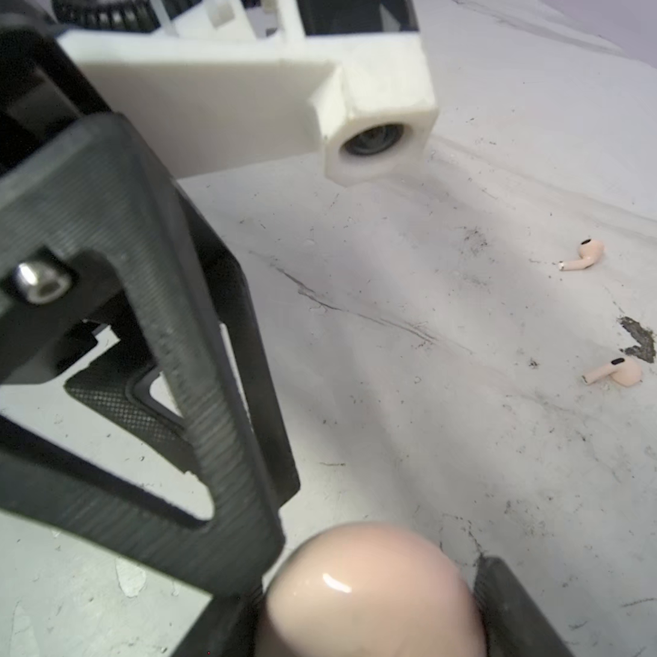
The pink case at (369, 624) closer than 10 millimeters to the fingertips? no
